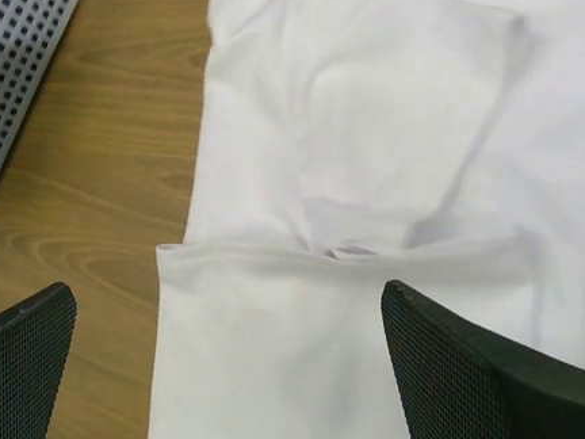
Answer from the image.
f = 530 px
Question: Looking at this photo, what's the depth of the spot at (274, 335)? Use a full sentence.
Answer: The distance from the camera to the spot at (274, 335) is 30.8 centimetres.

Question: Next, the distance between the spot at (547, 343) and the spot at (241, 420). Use a full sentence.
Answer: The spot at (241, 420) lies at a distance from the spot at (547, 343) of about 16.5 centimetres.

Question: Give me the depth of the spot at (241, 420). Use a full sentence.
Answer: Looking through the camera, the spot at (241, 420) is about 30.0 centimetres away.

